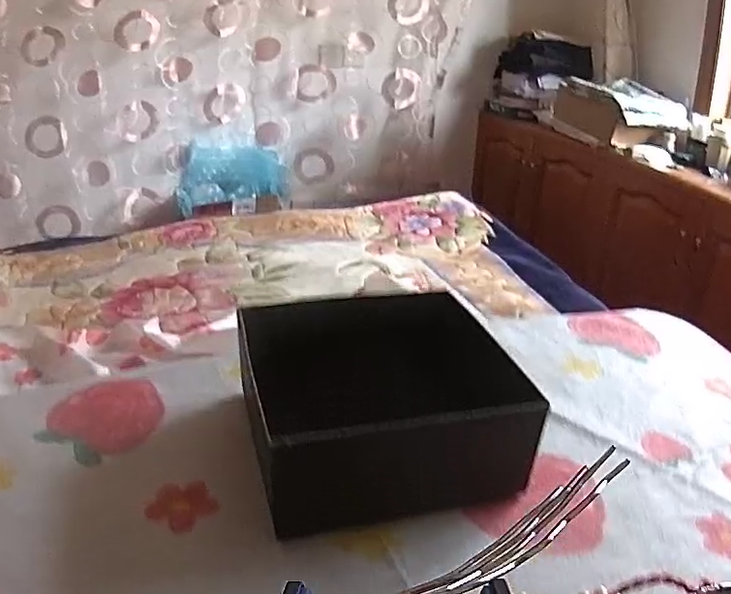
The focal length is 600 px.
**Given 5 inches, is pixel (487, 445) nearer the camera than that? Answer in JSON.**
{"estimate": false}

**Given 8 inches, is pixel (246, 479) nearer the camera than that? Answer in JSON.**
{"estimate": false}

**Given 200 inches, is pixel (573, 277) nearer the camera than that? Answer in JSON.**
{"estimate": true}

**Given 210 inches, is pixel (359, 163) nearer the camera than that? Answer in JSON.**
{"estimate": true}

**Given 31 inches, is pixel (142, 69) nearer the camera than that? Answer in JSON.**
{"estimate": false}

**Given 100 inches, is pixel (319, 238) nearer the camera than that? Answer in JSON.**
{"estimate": true}

